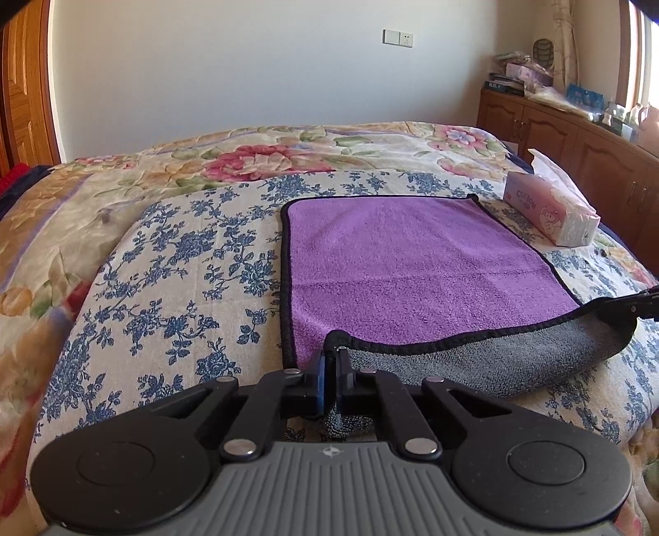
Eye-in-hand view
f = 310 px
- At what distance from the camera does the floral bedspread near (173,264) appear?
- Around 27.6 cm
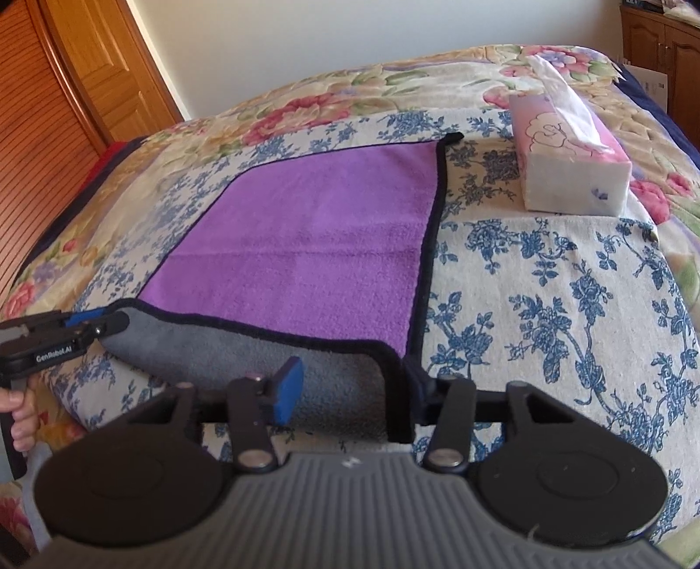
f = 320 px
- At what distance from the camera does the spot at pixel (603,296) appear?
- Around 16.0 cm
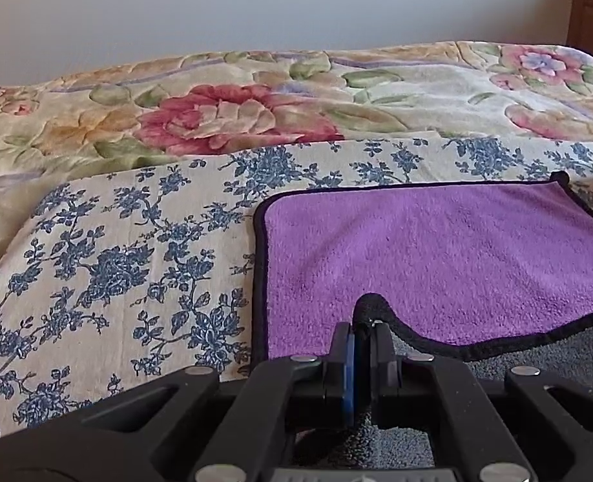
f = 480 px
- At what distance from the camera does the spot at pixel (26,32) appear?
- Around 136.5 cm
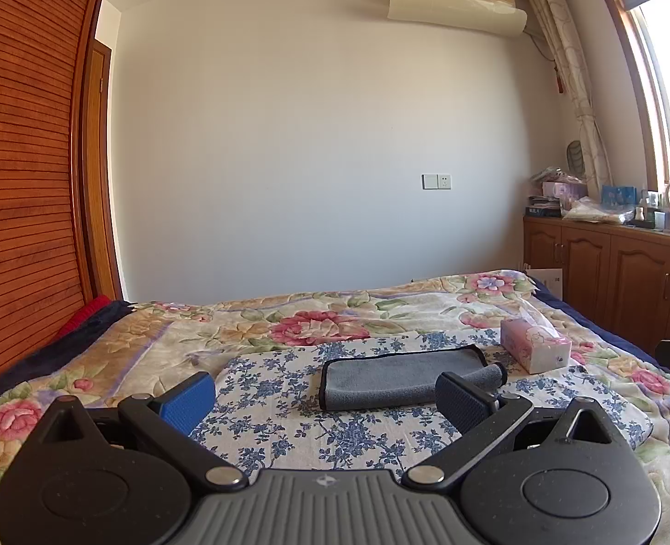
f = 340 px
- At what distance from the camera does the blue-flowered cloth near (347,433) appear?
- Around 41.9 cm
